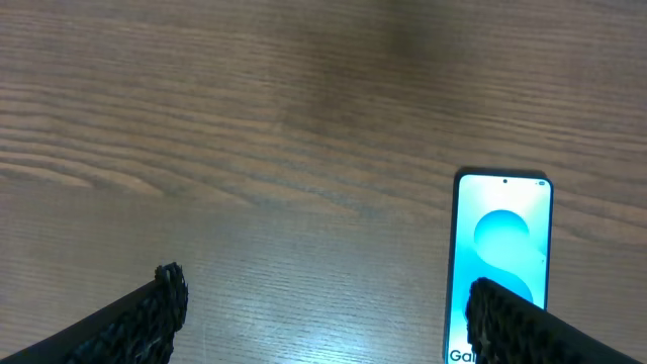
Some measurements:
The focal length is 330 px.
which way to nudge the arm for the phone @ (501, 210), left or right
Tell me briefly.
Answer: Hmm, right.
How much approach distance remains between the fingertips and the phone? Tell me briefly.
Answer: The phone: 15.1 centimetres.
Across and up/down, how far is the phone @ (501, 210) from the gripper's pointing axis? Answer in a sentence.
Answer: It's 13.9 centimetres to the right and 6.1 centimetres down in the gripper's frame.
